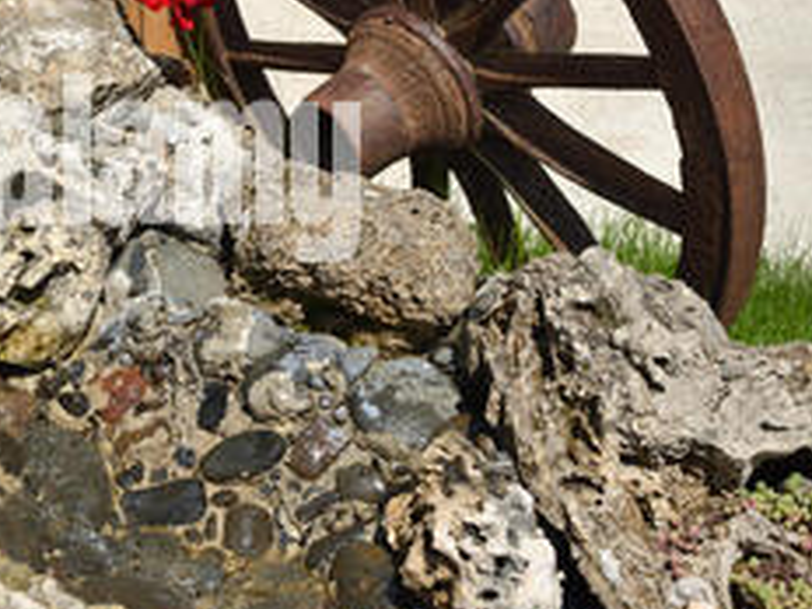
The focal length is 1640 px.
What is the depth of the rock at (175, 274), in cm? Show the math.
Edge pixels: (107, 281), (228, 281)
Real span ≈ 23.9 cm
Apparent span = 228 - 107 = 121 px
Distance from the camera = focal length · real span / apparent span = 1640 · 23.9 / 121 = 323.9 cm
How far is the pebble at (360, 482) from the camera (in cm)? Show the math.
Edge pixels: (334, 485), (385, 485)
Real span ≈ 9.2 cm
Apparent span = 385 - 334 = 51 px
Distance from the camera = focal length · real span / apparent span = 1640 · 9.2 / 51 = 295.8 cm
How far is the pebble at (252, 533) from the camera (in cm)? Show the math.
Edge pixels: (248, 504), (248, 556)
Real span ≈ 9.1 cm
Apparent span = 556 - 504 = 52 px
Distance from the camera = focal length · real span / apparent span = 1640 · 9.1 / 52 = 287.0 cm
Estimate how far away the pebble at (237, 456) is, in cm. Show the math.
Edge pixels: (200, 472), (285, 440)
Real span ≈ 16.7 cm
Apparent span = √((285 - 200)² + (472 - 440)²) = 91 px
Distance from the camera = focal length · real span / apparent span = 1640 · 16.7 / 91 = 301.0 cm
